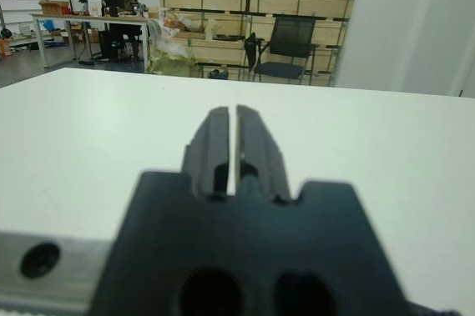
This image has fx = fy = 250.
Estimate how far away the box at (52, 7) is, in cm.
326.9
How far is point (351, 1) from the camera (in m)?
2.672
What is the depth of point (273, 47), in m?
2.848
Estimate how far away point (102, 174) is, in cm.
25.6
